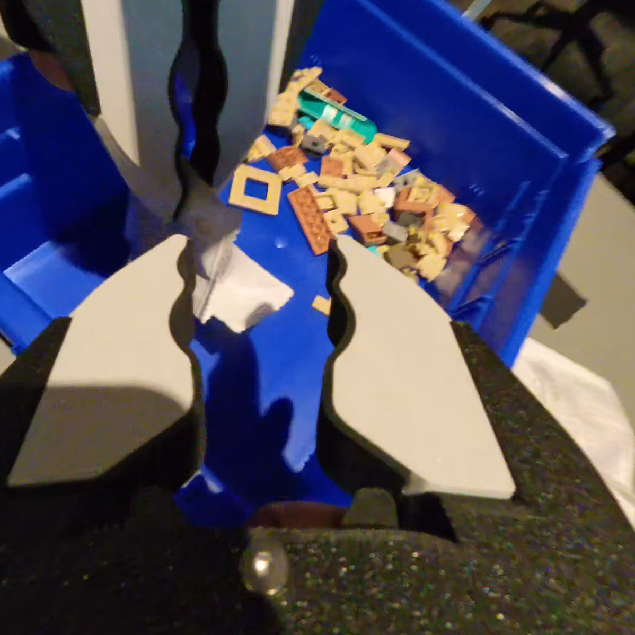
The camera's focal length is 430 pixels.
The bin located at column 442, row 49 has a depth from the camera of 0.268m.
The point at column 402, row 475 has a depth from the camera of 0.069m.
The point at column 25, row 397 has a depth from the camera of 0.070m.
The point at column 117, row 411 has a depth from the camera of 0.070m.
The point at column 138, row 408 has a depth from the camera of 0.071m.
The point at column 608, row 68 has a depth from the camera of 2.271m.
